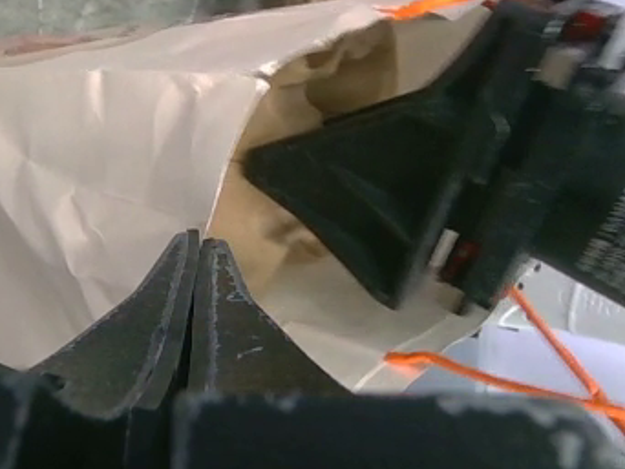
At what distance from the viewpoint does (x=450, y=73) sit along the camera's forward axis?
20.5cm

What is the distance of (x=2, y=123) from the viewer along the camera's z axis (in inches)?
7.75

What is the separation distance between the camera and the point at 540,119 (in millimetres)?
197

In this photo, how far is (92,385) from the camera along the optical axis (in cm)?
7.2

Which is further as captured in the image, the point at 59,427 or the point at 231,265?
the point at 231,265

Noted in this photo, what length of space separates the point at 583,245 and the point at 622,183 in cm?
2.1

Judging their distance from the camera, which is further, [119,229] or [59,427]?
[119,229]

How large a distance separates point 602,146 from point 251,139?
0.395 feet

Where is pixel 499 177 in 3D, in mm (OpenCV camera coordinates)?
(53, -17, 210)

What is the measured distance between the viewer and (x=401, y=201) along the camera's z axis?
236mm

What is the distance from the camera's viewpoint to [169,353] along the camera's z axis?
3.35 inches

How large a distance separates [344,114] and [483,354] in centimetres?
77.5

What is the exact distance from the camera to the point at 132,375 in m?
0.076

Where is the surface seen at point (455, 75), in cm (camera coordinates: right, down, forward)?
(4.0, -4.5, 20.5)

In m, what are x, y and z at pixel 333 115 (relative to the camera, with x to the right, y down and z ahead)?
(0.008, -0.045, 0.272)

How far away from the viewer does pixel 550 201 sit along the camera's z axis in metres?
0.202

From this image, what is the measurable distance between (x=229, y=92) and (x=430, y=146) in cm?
8.7

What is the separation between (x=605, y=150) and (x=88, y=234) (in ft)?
0.468

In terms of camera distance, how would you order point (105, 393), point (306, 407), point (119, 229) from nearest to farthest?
1. point (306, 407)
2. point (105, 393)
3. point (119, 229)

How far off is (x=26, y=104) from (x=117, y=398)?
0.484ft

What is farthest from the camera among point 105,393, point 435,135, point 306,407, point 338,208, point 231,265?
point 338,208

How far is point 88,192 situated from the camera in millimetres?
184

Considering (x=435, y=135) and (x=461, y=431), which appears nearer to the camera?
(x=461, y=431)
